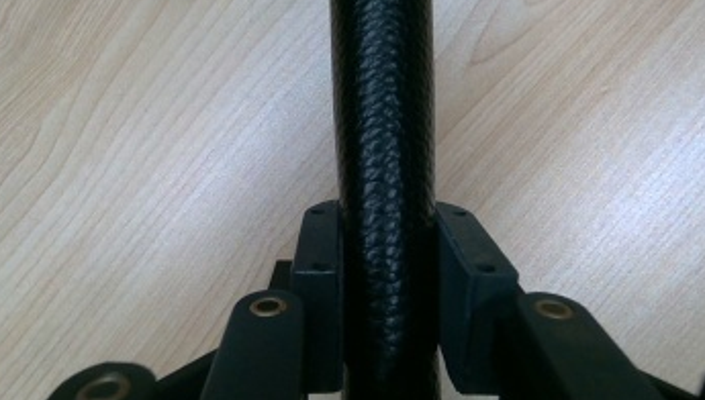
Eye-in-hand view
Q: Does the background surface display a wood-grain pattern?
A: Yes, the background surface displays a wood-grain pattern.
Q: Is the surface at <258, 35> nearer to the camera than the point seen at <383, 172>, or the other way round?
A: The point seen at <383, 172>.
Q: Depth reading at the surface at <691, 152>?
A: 6.5 inches.
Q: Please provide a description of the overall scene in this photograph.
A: A black, textured cylindrical object extends from the top to the bottom of the image, with the black jaws of a gripper on either side of its lower part. Round, metallic-rimmed fittings are visible on the gripper's linkages. The background is a pale surface with a wood-grain pattern.
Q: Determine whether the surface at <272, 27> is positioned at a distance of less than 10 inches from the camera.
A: Yes.
